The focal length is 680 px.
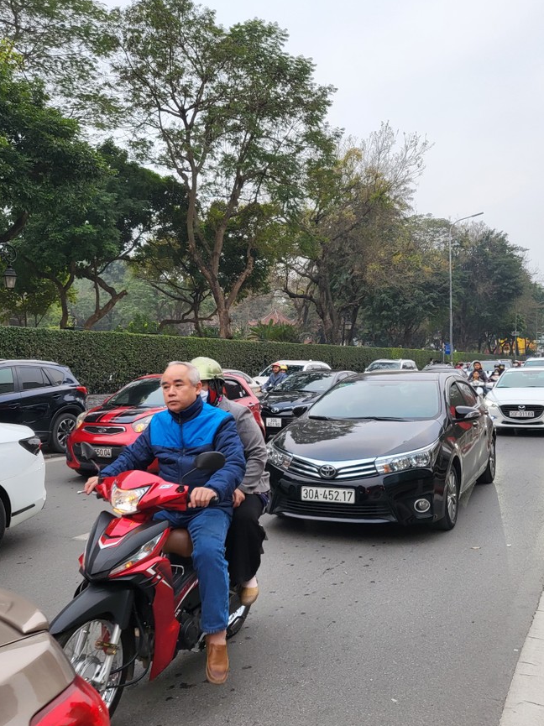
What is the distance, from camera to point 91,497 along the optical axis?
821 cm

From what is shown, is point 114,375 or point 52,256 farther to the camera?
point 52,256

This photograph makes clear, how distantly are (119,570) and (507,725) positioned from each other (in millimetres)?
1845

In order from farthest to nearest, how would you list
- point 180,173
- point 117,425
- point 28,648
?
point 180,173
point 117,425
point 28,648

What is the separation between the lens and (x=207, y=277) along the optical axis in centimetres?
2740

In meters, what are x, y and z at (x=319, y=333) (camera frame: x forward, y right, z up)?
(49.70, 3.46, 2.14)

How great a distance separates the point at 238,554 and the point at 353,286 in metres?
38.2

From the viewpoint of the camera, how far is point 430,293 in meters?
52.5

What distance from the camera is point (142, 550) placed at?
9.76 ft

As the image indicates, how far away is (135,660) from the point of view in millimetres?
2999

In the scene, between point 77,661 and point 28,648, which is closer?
point 28,648

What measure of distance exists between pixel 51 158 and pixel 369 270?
862 inches

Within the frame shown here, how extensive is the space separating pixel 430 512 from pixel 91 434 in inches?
185

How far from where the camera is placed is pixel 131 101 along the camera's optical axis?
80.8 feet

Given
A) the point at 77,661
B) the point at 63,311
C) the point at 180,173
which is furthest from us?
the point at 63,311

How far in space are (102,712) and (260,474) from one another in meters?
2.20

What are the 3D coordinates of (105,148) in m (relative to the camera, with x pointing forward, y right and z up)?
(28.77, -7.01, 9.00)

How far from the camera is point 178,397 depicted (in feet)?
11.3

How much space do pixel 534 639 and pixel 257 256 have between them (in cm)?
3052

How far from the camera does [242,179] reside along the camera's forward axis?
26941 mm

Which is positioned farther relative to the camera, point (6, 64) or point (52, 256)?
point (52, 256)

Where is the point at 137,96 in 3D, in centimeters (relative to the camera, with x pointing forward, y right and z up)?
(2433, -479, 950)

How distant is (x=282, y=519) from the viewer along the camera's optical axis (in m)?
6.88
